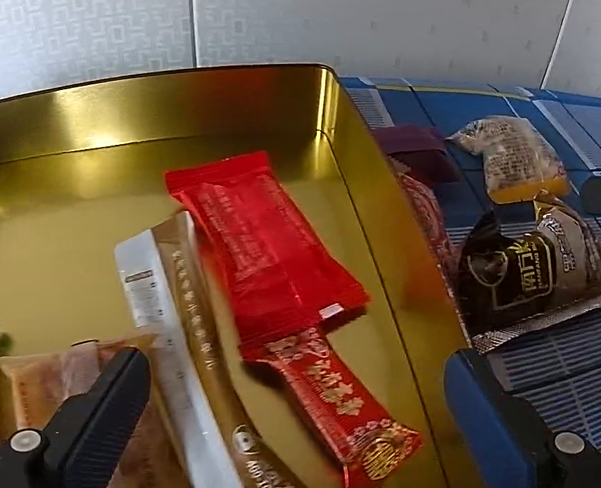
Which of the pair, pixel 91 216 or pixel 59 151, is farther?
pixel 59 151

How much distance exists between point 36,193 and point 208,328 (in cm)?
16.5

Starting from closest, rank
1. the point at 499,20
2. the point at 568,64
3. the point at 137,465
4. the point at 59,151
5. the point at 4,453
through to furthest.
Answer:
1. the point at 4,453
2. the point at 137,465
3. the point at 59,151
4. the point at 499,20
5. the point at 568,64

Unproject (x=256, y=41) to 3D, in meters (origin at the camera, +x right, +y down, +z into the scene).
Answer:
(-0.040, -0.184, 0.361)

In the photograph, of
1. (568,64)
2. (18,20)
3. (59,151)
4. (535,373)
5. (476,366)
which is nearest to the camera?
(476,366)

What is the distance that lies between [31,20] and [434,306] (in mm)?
392

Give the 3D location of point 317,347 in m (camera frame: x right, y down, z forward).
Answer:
(0.007, 0.042, 0.171)

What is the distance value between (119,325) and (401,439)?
0.435ft

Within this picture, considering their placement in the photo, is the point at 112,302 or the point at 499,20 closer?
the point at 112,302

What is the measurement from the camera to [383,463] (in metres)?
0.14

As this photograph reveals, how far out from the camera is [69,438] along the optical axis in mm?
70

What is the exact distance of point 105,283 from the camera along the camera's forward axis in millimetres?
202

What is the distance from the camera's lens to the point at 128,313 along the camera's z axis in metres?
0.19

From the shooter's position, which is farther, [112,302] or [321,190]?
[321,190]

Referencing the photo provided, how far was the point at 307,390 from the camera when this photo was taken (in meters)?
0.16

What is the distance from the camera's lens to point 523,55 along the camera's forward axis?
0.41 m

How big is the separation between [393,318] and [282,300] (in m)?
0.05

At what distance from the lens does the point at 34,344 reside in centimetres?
17.5

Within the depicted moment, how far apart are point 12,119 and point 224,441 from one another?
0.25 m

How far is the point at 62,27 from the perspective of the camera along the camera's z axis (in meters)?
0.31

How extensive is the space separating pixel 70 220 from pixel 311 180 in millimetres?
148

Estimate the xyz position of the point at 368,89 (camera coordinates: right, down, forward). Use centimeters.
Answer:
(5.7, -12.9, 34.2)

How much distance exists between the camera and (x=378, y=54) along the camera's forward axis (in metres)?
0.39
